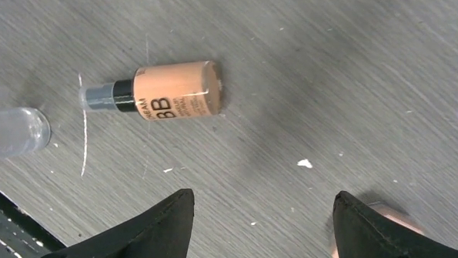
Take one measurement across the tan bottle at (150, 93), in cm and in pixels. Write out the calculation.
True span: about 3.4 cm
Opposite edges: (148, 67), (153, 120)
Span in pixels = sqrt((153 - 148)^2 + (120 - 67)^2) = 53 px
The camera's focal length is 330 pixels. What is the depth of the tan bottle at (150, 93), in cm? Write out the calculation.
Depth = focal length * true span / span in pixels = 330 * 3.4 / 53 = 21.2 cm
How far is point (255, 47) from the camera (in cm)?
23.6
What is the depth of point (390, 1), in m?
0.222
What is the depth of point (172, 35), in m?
0.239
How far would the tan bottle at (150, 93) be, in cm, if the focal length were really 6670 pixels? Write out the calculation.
Depth = focal length * true span / span in pixels = 6670 * 3.4 / 53 = 427.9 cm
